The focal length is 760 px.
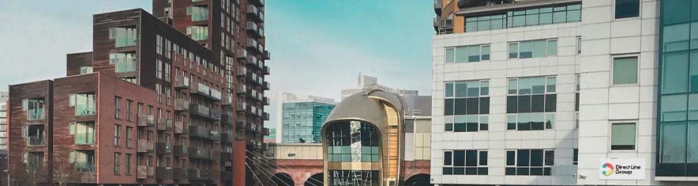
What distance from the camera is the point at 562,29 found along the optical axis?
1965 inches

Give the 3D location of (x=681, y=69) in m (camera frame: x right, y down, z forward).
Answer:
(13.14, -0.94, 30.15)

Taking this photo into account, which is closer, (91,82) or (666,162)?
(666,162)

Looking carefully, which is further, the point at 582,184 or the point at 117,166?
the point at 117,166

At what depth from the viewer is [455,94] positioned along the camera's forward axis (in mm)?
53844

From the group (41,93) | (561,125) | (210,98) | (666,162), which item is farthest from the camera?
(210,98)

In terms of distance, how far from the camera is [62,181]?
181ft

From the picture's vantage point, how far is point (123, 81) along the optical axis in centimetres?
5920

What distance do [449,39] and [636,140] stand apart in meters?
23.7

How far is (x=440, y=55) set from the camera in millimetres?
54279

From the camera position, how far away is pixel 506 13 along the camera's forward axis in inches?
2155

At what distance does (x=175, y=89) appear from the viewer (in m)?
71.4

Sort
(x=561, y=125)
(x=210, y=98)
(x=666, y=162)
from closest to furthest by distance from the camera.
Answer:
(x=666, y=162), (x=561, y=125), (x=210, y=98)

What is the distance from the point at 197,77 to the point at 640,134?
52.5m

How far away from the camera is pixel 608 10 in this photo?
32.7 m

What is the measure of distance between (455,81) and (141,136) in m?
27.0

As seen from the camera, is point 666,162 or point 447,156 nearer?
point 666,162

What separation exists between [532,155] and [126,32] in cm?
3524

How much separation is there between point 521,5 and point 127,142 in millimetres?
32442

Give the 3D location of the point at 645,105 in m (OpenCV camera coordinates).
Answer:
(12.31, 0.53, 31.60)

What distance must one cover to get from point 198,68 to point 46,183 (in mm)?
23442

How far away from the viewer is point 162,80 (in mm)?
67875

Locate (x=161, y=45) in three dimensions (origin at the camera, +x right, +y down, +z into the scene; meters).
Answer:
(-16.80, -4.24, 67.52)
